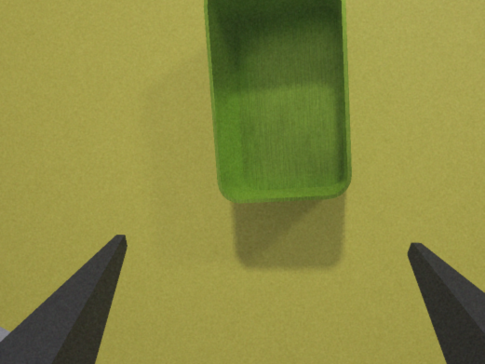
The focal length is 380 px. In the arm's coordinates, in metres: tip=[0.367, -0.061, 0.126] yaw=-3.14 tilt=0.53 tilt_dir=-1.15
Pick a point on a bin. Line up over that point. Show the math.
Bin: pixel (280, 83)
Spot straight below the gripper: (299, 197)
Offset right in the image ≈ -0.028 m
Offset up in the image ≈ 0.093 m
Image right, in the arm's axes = (cos(yaw), sin(yaw)) = (cos(-3.14), sin(-3.14)) = (-1.000, -0.002)
Image up, in the arm's axes = (-sin(yaw), cos(yaw)) = (0.002, -1.000)
Move = offset right * image right + offset up * image up = -0.028 * (-1.000, -0.002) + 0.093 * (0.002, -1.000) = (0.028, -0.093) m
Goal = tip + move = (0.367, -0.061) + (0.028, -0.093) = (0.395, -0.154) m
Length of the move = sqrt(0.028^2 + (-0.093)^2) = 0.097 m
Lined up before moving (within 0.02 m)? 0.097 >= 0.02, so no
